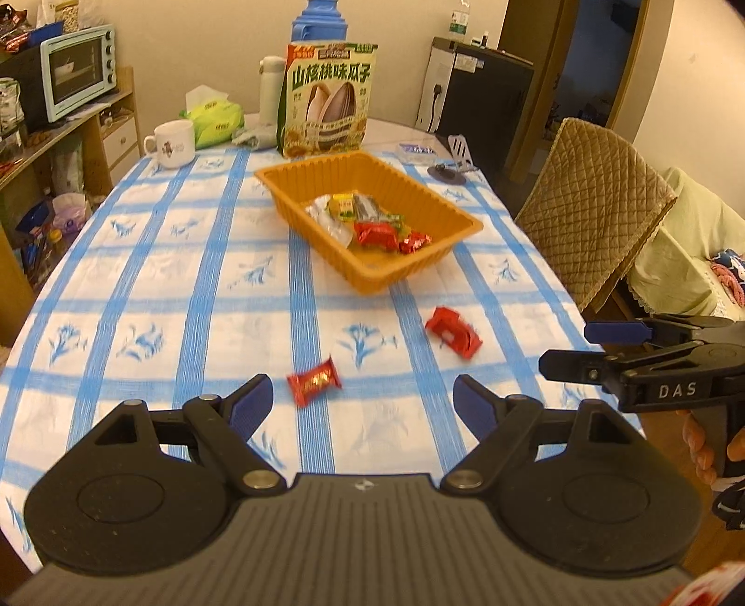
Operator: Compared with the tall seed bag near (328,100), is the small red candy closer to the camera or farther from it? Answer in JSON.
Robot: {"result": "closer"}
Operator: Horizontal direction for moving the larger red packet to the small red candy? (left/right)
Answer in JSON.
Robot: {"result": "left"}
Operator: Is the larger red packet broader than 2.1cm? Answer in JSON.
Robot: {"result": true}
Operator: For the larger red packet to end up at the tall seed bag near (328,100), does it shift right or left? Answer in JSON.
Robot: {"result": "left"}
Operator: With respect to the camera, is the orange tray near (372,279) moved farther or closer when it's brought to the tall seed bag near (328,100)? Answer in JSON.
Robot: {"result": "farther"}
